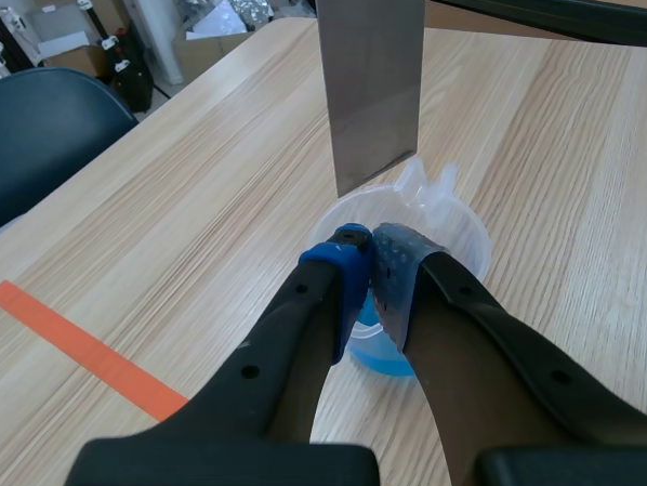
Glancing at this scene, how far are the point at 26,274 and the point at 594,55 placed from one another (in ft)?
2.003

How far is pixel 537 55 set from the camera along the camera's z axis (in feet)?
1.569

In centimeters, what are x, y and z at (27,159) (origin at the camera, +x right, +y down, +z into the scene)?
(-34.3, -9.7, 49.5)

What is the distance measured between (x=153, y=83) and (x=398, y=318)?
2.350 metres

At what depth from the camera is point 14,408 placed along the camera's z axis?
0.288 m

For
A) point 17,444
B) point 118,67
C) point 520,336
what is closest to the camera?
point 520,336

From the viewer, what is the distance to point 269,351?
66 mm

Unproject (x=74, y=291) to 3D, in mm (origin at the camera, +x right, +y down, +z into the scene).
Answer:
(-205, 40, 351)

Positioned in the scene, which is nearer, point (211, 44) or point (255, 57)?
point (255, 57)

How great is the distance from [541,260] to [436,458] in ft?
0.520

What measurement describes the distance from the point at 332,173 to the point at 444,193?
0.566ft

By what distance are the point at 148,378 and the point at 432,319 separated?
0.255m

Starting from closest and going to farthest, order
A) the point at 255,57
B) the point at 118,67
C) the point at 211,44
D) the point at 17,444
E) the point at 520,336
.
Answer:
the point at 520,336 < the point at 17,444 < the point at 255,57 < the point at 118,67 < the point at 211,44

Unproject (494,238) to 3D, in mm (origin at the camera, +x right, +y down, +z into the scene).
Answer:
(129, -3, 318)

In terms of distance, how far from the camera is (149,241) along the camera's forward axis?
37.5 cm

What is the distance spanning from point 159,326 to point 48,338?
89 mm

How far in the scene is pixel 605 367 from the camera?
0.244 m

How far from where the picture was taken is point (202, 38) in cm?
200.5

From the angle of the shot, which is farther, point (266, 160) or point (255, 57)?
point (255, 57)

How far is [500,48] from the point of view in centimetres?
50.0

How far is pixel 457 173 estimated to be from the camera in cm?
37.1

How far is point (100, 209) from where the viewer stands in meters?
0.417

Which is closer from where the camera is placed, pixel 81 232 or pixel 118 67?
pixel 81 232
